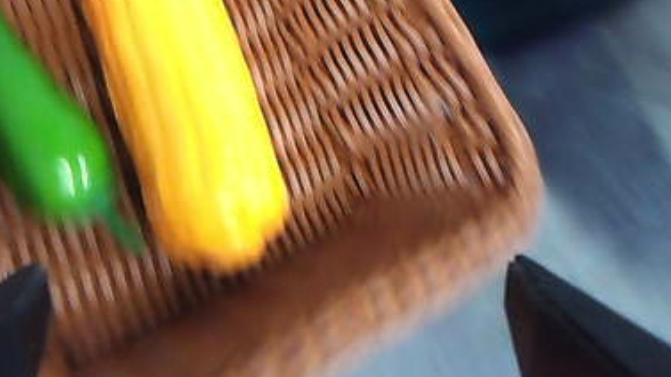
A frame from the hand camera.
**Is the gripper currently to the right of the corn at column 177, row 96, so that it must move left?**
yes

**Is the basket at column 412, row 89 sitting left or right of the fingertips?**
right

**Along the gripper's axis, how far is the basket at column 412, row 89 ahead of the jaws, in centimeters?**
16.7 centimeters

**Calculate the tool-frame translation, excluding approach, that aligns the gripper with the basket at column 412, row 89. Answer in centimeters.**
4.6 centimeters right, 3.1 centimeters down

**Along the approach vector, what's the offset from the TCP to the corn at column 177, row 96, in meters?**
0.124 meters

